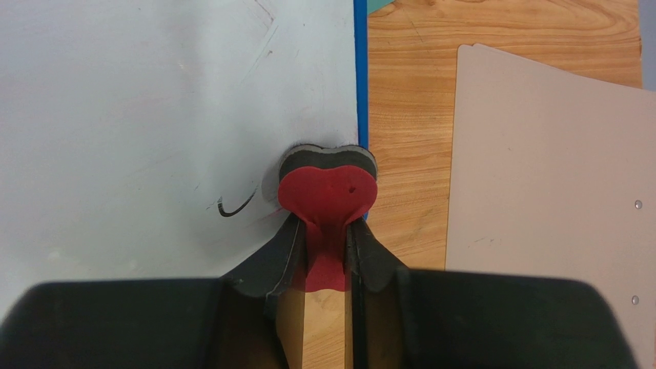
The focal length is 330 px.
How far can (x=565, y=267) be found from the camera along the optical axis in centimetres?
27.9

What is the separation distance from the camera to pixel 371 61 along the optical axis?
0.22 metres

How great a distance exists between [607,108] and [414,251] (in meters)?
0.24

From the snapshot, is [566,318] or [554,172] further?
[554,172]

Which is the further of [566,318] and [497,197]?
[497,197]

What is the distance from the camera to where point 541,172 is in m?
0.27

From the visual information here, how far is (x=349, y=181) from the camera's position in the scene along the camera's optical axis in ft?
0.38

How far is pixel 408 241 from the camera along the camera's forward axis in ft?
0.75

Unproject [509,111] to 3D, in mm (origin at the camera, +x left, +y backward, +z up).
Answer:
(-147, -261, 57)

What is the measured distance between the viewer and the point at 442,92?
0.784 feet

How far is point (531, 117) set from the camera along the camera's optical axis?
0.27m

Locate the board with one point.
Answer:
(154,115)

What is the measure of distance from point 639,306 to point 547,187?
0.16 m

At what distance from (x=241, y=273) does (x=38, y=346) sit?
0.05 meters

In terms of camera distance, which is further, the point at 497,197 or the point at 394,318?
the point at 497,197

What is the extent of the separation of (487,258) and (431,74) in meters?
0.14

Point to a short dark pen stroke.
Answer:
[227, 214]

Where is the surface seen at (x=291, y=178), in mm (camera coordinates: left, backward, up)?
(11, -116, 2)

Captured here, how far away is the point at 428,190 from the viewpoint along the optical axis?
234 millimetres

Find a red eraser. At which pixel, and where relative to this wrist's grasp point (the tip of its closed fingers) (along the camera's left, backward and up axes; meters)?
(327, 192), offset (-0.002, 0.032, 0.014)
